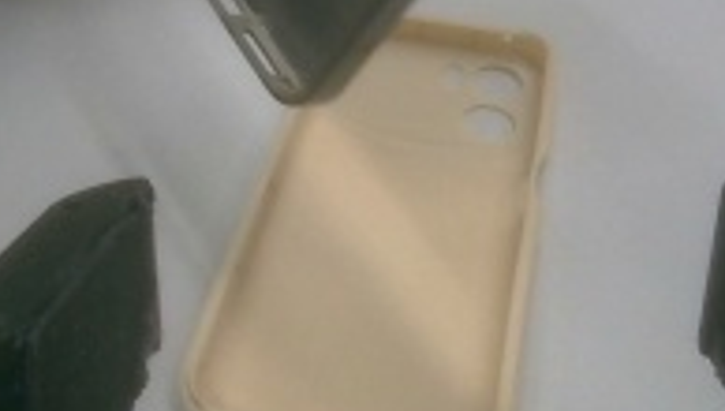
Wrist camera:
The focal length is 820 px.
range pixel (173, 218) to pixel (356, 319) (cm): 6.5
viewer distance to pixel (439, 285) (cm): 23.0
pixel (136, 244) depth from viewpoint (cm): 9.1
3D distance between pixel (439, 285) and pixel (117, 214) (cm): 15.1
